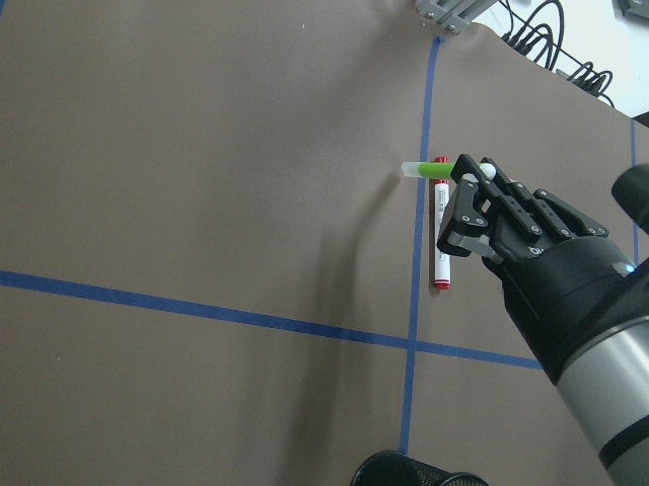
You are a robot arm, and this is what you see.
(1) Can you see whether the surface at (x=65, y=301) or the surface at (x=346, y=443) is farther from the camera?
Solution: The surface at (x=346, y=443).
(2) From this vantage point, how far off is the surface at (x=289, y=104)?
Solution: 44.7 cm.
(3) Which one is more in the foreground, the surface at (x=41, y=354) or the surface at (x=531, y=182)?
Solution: The surface at (x=41, y=354).
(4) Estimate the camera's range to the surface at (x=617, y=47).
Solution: 95.3 cm.
